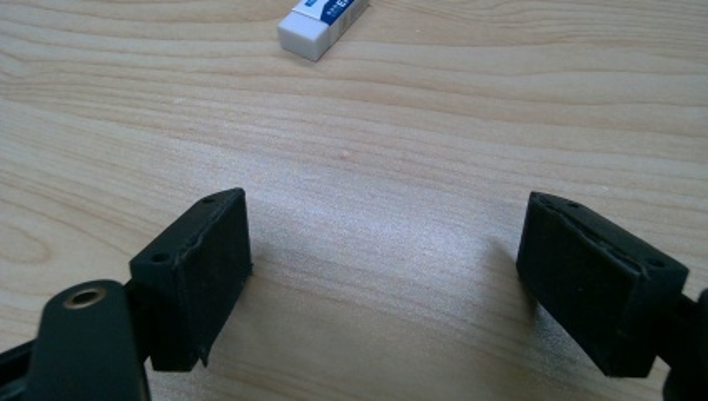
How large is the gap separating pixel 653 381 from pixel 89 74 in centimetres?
19.5

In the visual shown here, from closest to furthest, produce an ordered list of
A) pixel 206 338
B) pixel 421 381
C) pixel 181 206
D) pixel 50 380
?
pixel 50 380 < pixel 206 338 < pixel 421 381 < pixel 181 206

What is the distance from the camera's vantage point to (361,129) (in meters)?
0.123

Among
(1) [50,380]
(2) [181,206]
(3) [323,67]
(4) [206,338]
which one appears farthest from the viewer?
(3) [323,67]

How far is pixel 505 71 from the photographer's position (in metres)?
0.137

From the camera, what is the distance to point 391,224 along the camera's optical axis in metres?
0.107

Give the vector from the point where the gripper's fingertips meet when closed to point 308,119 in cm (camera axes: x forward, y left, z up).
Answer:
(1.3, 2.4, 3.4)

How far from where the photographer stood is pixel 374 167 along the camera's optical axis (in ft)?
0.381

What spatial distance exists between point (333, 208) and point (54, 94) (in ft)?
0.367

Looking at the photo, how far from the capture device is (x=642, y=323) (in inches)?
2.37

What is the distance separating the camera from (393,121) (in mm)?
125

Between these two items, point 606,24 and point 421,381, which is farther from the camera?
point 606,24

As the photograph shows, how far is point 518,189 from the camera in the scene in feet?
0.370

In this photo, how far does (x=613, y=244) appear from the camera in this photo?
6.4 centimetres

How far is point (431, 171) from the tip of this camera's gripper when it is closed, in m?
0.023

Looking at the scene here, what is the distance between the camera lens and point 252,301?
0.097 meters

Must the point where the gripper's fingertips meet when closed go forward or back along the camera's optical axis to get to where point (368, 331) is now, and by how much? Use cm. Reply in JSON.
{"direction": "back", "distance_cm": 1.9}

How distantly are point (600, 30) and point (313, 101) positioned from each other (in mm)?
122

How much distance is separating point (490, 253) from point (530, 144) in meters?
0.043

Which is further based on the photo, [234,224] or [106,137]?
[106,137]

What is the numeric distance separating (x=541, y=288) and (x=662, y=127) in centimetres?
8.9

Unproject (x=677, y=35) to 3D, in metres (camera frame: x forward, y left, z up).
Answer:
(0.146, -0.131, 0.066)

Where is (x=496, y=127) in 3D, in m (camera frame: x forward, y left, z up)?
(0.124, -0.049, 0.025)

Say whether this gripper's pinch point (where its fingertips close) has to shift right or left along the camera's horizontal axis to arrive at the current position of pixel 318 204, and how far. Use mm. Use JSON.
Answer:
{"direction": "left", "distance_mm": 19}

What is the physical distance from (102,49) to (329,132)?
0.099 metres

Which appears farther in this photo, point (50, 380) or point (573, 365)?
point (573, 365)

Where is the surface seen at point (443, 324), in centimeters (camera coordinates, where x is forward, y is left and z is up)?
(9.4, -2.3, -3.2)
